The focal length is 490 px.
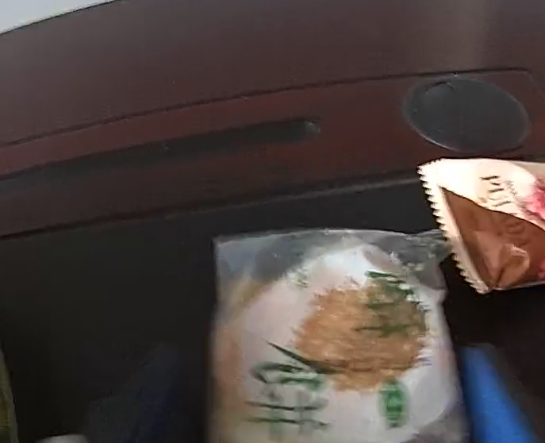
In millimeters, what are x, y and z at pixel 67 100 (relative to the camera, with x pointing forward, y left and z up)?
(265, 122, 71)

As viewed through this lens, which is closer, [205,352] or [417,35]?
[205,352]

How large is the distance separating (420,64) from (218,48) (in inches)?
4.71

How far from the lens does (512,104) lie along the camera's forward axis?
217 millimetres

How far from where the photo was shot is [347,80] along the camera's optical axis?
243 millimetres

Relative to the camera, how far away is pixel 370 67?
25.0 centimetres

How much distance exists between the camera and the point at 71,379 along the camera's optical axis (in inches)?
5.80

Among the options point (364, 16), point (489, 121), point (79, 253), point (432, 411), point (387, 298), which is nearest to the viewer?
point (432, 411)

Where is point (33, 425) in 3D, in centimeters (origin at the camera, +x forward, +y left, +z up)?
(13.7, 8.0, -6.6)

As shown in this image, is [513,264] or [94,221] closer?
[513,264]

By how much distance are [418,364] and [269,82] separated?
0.181 meters

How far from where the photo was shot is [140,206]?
197mm

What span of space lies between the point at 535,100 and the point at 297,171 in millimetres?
131

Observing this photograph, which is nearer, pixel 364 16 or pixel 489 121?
pixel 489 121

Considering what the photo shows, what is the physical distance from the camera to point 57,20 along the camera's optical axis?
0.364 metres

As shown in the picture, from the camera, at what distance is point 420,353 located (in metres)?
0.110

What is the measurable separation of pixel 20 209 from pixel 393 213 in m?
0.165

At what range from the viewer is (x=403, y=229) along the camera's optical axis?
17.3 cm

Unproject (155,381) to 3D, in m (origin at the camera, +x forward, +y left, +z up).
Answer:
(0.096, 0.025, -0.033)

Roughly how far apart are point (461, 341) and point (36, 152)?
21.9cm

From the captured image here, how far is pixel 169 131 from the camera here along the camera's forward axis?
23.0cm

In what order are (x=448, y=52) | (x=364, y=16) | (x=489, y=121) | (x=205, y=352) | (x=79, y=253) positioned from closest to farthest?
(x=205, y=352) → (x=79, y=253) → (x=489, y=121) → (x=448, y=52) → (x=364, y=16)

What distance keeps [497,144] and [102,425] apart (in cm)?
18.9
